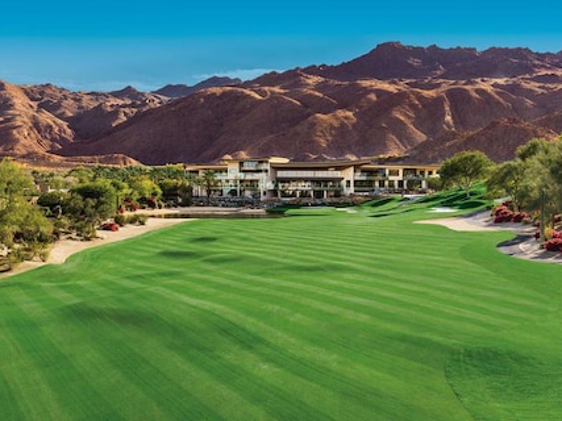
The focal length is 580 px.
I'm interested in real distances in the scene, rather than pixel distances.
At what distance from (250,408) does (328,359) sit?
4037 millimetres

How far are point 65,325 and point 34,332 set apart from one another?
3.81 ft

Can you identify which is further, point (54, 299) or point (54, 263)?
point (54, 263)

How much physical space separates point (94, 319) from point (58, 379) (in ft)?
21.9

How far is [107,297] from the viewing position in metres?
27.5

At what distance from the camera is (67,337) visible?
21.2 metres

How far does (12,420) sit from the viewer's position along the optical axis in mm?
14368

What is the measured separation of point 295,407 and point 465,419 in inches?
159

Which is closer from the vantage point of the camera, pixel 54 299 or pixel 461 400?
pixel 461 400

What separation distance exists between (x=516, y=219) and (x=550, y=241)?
21.6 meters

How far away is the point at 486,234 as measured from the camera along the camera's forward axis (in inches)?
2000

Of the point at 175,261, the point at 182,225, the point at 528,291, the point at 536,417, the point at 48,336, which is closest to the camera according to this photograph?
the point at 536,417

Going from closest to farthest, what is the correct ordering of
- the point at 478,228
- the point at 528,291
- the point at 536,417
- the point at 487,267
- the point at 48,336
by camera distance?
the point at 536,417, the point at 48,336, the point at 528,291, the point at 487,267, the point at 478,228

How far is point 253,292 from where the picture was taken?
27.6m

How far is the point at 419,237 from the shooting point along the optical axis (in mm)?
48944

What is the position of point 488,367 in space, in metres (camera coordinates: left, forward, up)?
(-6.00, 16.98, -4.55)

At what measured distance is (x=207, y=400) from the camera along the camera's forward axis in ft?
49.5

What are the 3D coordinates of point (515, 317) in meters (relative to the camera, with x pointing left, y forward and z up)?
(-8.80, 22.11, -4.03)

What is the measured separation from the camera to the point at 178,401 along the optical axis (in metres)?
15.1

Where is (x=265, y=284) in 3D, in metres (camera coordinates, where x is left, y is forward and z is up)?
(0.81, 29.44, -3.77)

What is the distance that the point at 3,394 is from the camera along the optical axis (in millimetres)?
16005

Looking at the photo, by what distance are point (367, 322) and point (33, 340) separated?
12269 millimetres

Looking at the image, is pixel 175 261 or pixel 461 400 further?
pixel 175 261
